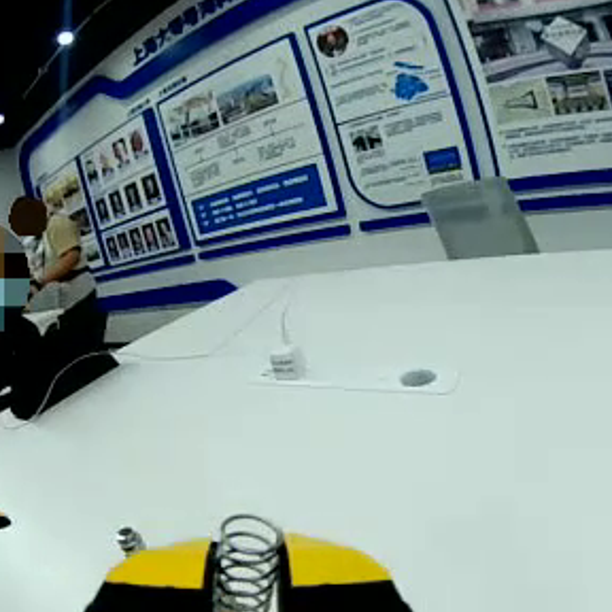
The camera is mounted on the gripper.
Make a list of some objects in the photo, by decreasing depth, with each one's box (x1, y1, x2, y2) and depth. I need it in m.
- gray office chair: [423, 178, 540, 259]; 1.299 m
- white power adapter: [270, 344, 306, 380]; 0.557 m

